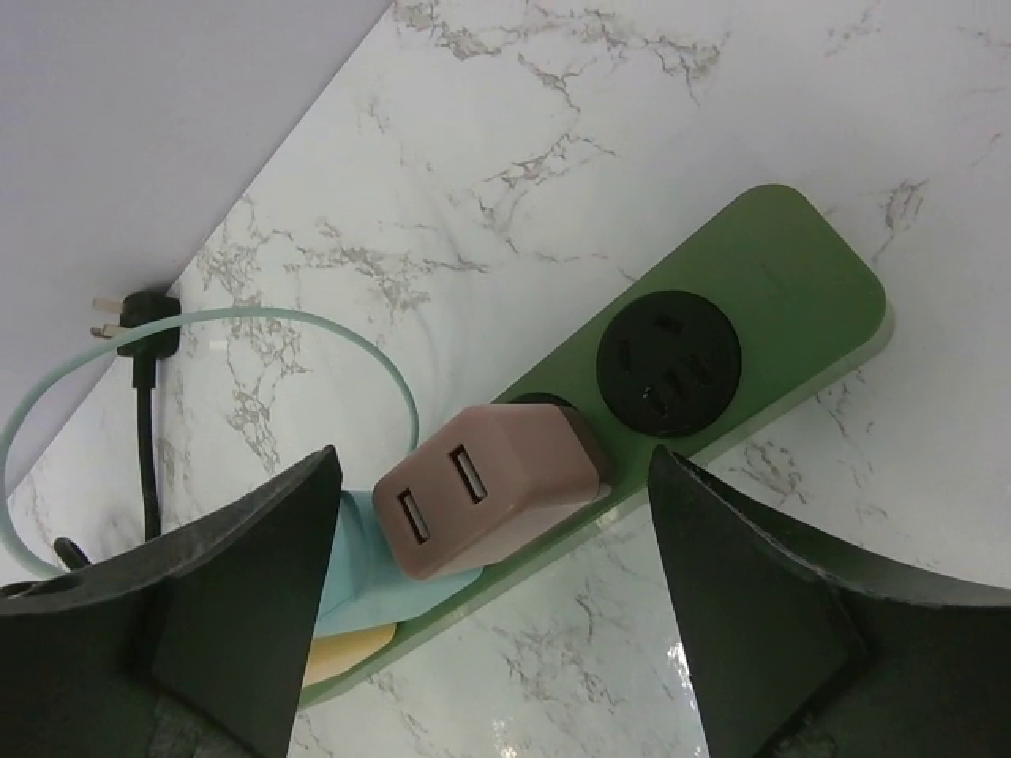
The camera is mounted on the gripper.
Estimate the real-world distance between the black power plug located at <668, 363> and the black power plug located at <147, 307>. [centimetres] About 30.1 cm.
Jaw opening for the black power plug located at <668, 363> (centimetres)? About 3.5 cm.
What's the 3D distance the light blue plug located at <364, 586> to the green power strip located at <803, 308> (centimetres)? About 11.9 cm.
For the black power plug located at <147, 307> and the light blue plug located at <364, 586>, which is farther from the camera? The black power plug.
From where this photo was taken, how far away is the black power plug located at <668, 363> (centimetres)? About 14.7 cm.
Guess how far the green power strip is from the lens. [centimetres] About 13.7 cm.
